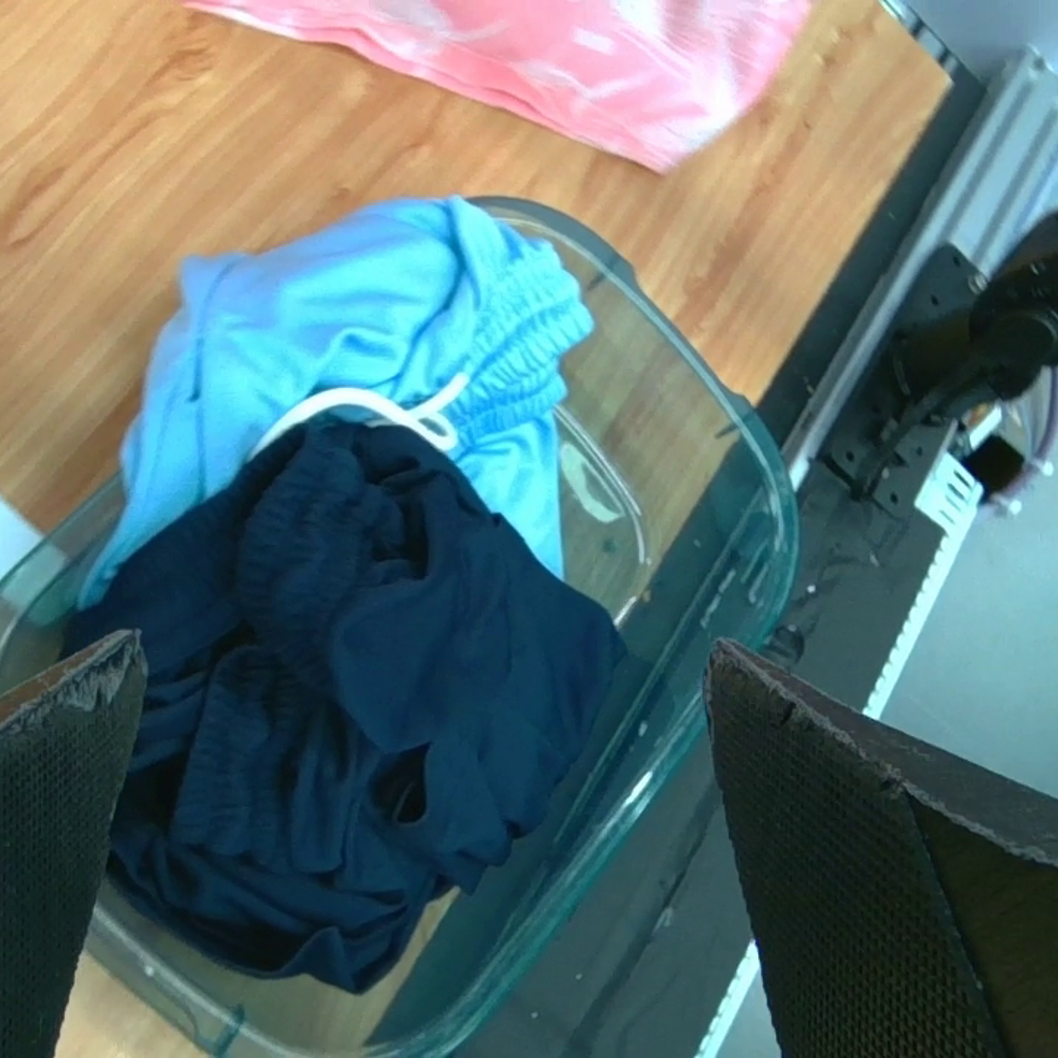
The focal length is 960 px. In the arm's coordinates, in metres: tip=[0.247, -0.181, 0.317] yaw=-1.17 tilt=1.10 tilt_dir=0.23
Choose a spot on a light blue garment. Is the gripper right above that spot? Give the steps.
Light blue garment: pixel (416, 296)
Spot straight below the gripper: (229, 699)
Gap right in the picture: about 0.063 m
Gap up in the picture: about 0.163 m
Picture right, in the arm's axes = (cos(yaw), sin(yaw)) = (cos(-1.17), sin(-1.17)) = (0.390, -0.921)
Picture up, in the arm's axes = (-sin(yaw), cos(yaw)) = (0.921, 0.390)
Move = gap right * picture right + gap up * picture up = 0.063 * (0.390, -0.921) + 0.163 * (0.921, 0.390) = (0.175, 0.006) m
Target = tip + move = (0.247, -0.181) + (0.175, 0.006) = (0.422, -0.175) m
Distance to move = sqrt(0.175^2 + 0.006^2) = 0.175 m
Lined up (within 0.02 m)? 0.175 >= 0.02, so no
